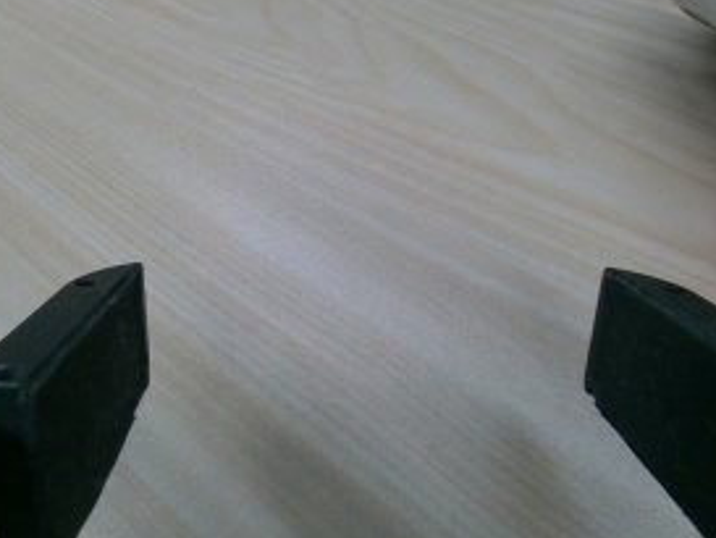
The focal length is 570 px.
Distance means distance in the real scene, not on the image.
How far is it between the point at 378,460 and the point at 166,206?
0.088 meters

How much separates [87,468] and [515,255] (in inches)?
4.23

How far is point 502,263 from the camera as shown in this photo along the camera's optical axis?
0.144 m

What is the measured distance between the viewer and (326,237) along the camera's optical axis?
0.148 metres

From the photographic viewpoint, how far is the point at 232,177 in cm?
16.0

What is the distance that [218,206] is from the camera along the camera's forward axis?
0.154m

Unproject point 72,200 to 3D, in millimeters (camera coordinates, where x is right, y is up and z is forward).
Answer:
(-82, 19, 156)

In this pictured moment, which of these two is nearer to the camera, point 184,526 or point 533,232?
point 184,526

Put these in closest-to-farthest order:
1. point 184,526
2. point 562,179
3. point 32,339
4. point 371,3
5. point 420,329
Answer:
point 32,339
point 184,526
point 420,329
point 562,179
point 371,3

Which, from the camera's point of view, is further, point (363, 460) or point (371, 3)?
point (371, 3)

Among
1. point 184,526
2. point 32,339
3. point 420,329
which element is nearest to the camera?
point 32,339

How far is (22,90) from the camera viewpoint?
7.11 inches

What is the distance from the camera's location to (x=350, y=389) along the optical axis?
0.418 ft

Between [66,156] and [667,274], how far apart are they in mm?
167

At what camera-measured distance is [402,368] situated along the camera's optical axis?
130mm

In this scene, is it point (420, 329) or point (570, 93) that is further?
point (570, 93)

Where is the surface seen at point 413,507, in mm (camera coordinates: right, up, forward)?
(11, -47, 115)

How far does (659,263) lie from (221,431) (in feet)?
0.362

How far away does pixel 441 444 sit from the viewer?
0.121 metres

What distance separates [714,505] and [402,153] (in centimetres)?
11.4

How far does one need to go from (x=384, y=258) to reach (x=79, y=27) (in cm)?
14.7

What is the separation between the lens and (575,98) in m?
0.173

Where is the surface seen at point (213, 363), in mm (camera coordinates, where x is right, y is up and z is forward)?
(-34, -22, 131)
